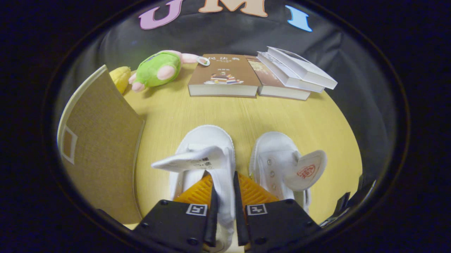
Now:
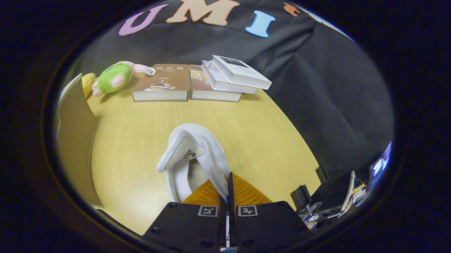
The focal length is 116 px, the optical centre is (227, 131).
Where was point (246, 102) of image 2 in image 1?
[312, 101]
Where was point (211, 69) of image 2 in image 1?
[275, 62]
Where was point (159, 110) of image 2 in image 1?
[226, 107]
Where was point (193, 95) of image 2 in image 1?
[262, 91]
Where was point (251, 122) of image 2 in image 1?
[320, 126]
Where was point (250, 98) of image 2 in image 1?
[316, 97]
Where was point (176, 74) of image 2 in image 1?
[235, 65]
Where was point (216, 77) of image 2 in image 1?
[287, 73]
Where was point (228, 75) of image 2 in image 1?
[299, 71]
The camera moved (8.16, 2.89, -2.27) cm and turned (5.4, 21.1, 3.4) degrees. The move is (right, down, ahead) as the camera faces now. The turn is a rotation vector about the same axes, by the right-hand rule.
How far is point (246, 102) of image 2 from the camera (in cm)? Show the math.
Match in image 1: (312, 101)
Lens distortion: too large to triangulate
Depth by eye ≈ 42.2 cm
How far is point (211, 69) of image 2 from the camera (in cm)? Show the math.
Match in image 1: (275, 62)
Lens distortion: too large to triangulate
Depth by eye ≈ 37.8 cm
